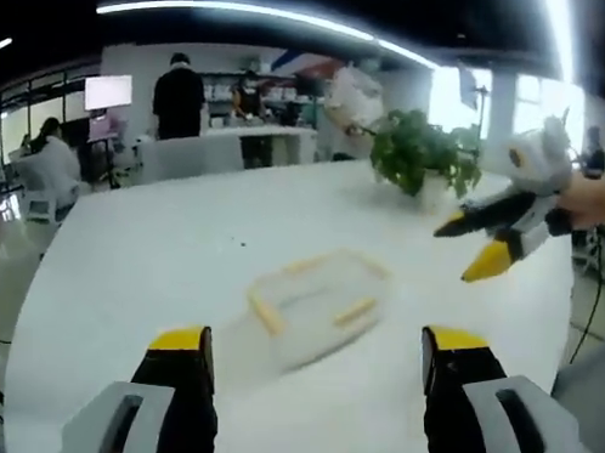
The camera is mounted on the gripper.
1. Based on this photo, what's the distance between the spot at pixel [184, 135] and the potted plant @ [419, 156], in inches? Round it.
83 in
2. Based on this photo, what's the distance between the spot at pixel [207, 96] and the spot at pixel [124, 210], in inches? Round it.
171 in
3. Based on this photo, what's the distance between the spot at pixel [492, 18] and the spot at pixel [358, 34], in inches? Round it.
89 in
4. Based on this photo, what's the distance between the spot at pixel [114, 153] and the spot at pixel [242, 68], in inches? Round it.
111 in
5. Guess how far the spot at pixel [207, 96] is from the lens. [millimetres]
4108 mm
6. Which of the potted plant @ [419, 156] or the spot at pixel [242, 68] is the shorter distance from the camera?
The potted plant @ [419, 156]
